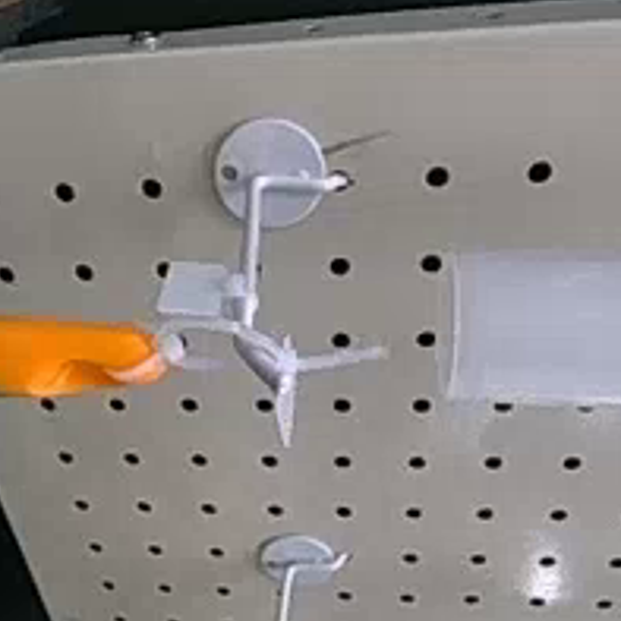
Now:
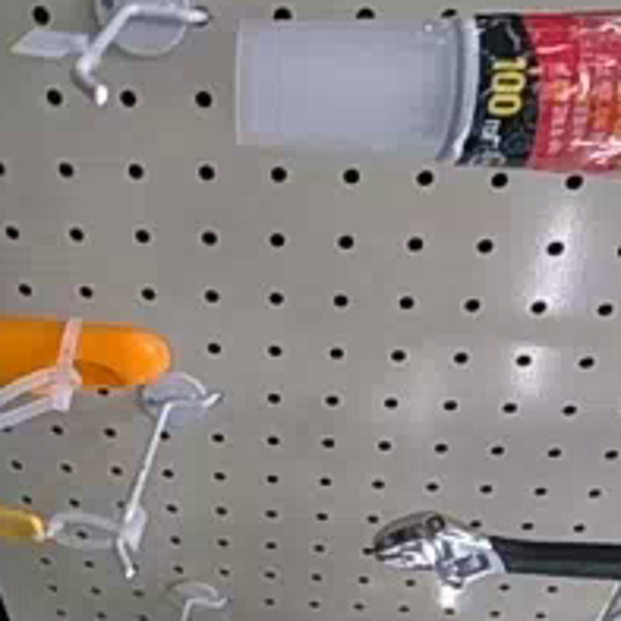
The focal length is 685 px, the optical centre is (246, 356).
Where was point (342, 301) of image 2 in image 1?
[492, 459]
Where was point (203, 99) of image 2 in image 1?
[338, 266]
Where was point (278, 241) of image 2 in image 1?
[420, 402]
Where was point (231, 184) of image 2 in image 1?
[368, 350]
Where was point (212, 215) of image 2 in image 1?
[345, 382]
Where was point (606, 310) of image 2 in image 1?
out of view
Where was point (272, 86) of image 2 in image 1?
[503, 353]
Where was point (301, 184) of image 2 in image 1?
[450, 346]
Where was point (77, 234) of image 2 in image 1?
[189, 403]
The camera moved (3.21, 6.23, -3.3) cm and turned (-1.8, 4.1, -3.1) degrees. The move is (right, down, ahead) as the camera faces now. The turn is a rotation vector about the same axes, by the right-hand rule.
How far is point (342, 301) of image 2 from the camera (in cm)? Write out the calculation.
Same point in image 1: (492, 459)
Lens distortion: small
Without the rotation = (492, 459) rotated by (1.8, -4.1, 3.1) degrees = (432, 447)
Shift in y = 447 - 301 = 146 px
Pixels from centre = 447 - 356 = 91 px
Depth = (focal length * move down - pixels from centre * move ahead) / shift = (685 * 6.23 - 91 * (-3.3)) / 146 = (4267.55 - (-300.3)) / 146 = 4567.85 / 146 = 31.3 cm
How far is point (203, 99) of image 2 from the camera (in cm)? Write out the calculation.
Same point in image 1: (338, 266)
Lens distortion: small
Without the rotation = (338, 266) rotated by (1.8, -4.1, 3.1) degrees = (294, 249)
Shift in y = 249 - 99 = 150 px
Pixels from centre = 249 - 356 = -107 px
Depth = (focal length * move down - pixels from centre * move ahead) / shift = (685 * 6.23 - (-107) * (-3.3)) / 150 = (4267.55 - 353.1) / 150 = 3914.45 / 150 = 26.1 cm
